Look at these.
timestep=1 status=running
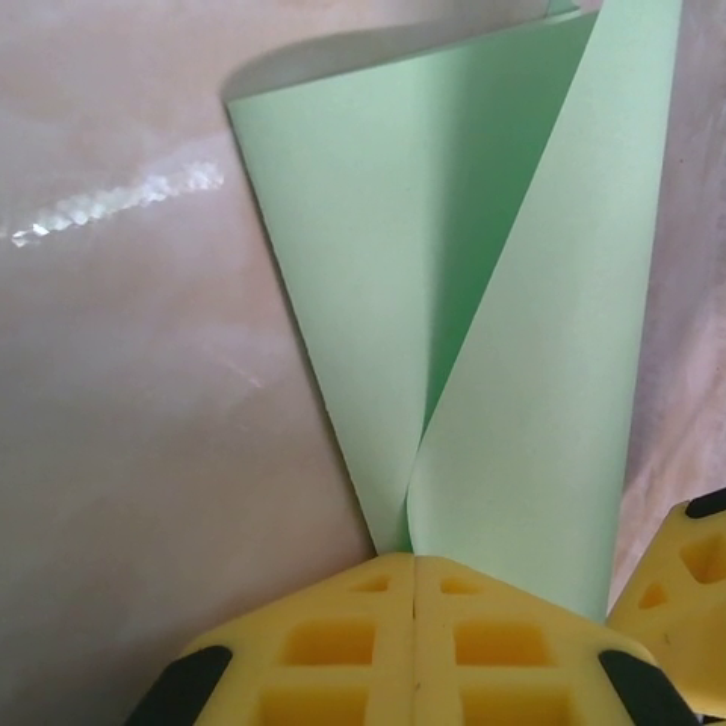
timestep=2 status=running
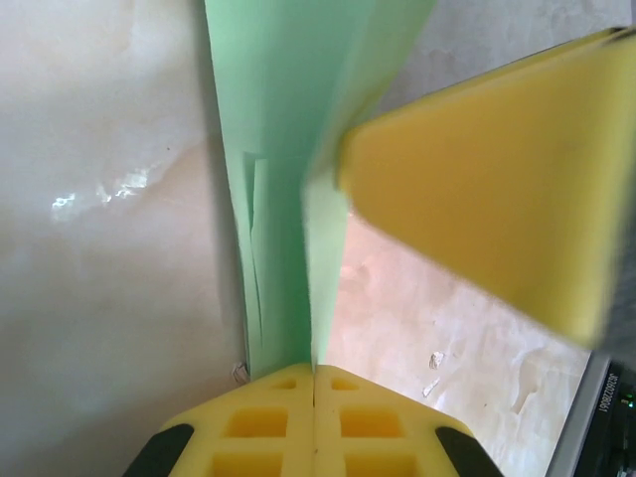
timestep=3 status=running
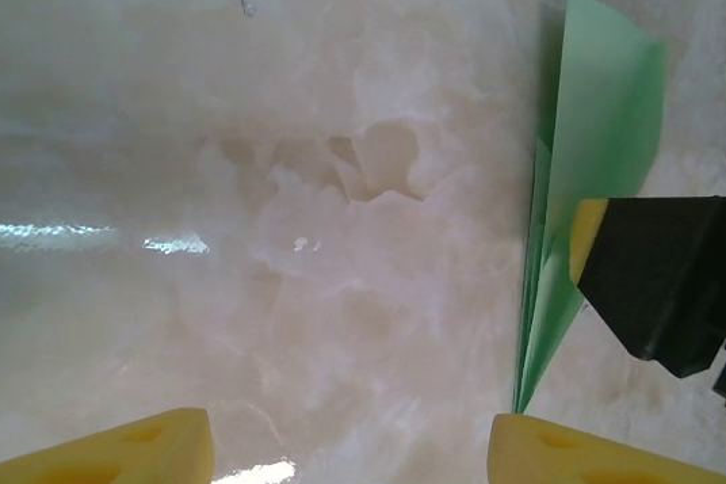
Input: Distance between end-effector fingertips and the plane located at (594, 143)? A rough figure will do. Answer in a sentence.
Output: That's about 23 centimetres.
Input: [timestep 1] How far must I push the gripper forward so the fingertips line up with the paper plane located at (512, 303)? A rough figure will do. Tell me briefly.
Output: Roughly 2 centimetres.
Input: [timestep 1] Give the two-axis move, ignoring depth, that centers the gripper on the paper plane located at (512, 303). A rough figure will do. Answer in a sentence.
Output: It needs 2 centimetres to the right and 4 centimetres up.
